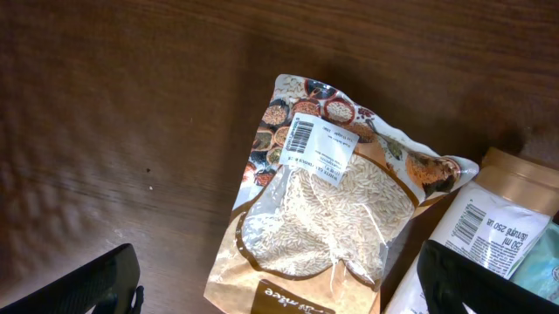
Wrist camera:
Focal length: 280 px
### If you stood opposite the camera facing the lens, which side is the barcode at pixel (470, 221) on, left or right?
left

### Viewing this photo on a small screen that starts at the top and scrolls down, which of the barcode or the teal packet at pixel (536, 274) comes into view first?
the barcode

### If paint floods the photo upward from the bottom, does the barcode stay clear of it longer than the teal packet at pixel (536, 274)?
yes

